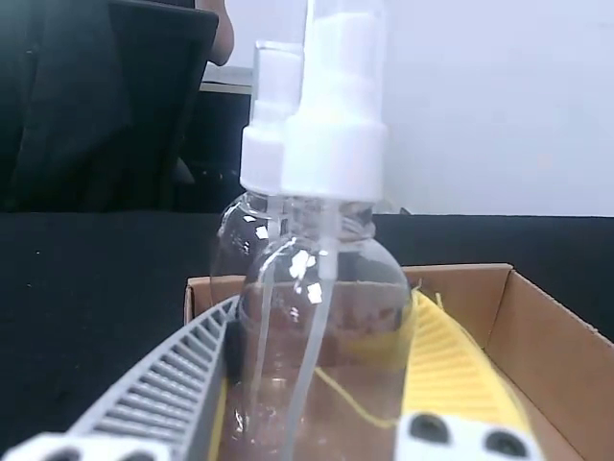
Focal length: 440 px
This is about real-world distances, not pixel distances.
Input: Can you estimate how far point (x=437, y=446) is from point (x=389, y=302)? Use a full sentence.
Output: The direct distance between point (x=389, y=302) and point (x=437, y=446) works out to 3.5 cm.
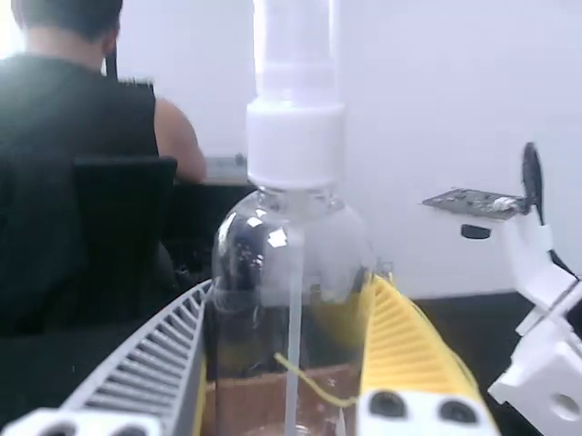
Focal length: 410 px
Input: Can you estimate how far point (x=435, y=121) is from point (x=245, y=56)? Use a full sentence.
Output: The direct distance between point (x=245, y=56) and point (x=435, y=121) works out to 111.9 cm.
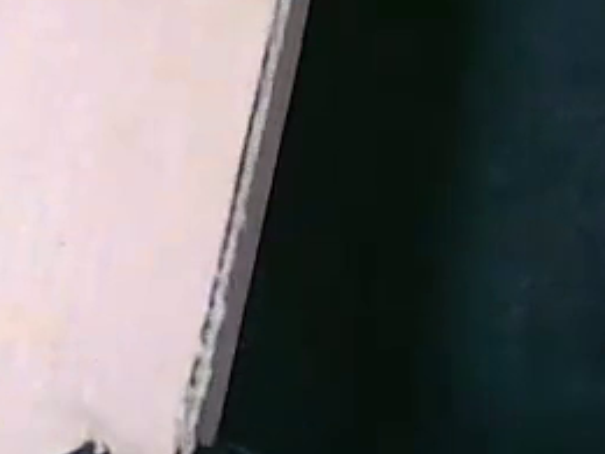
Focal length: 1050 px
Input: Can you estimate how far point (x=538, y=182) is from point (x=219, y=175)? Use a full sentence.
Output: The direct distance between point (x=219, y=175) and point (x=538, y=182) works out to 5.1 cm.
